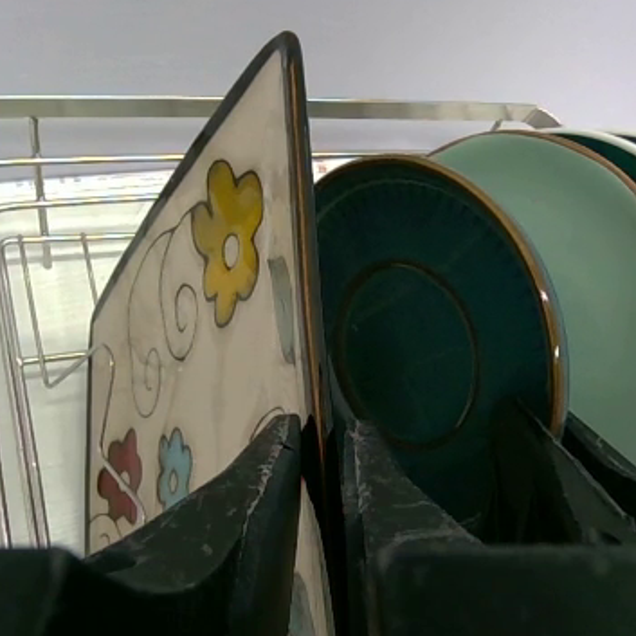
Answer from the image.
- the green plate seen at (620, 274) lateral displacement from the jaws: right 4.3 inches
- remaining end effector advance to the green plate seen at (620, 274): 4.6 inches
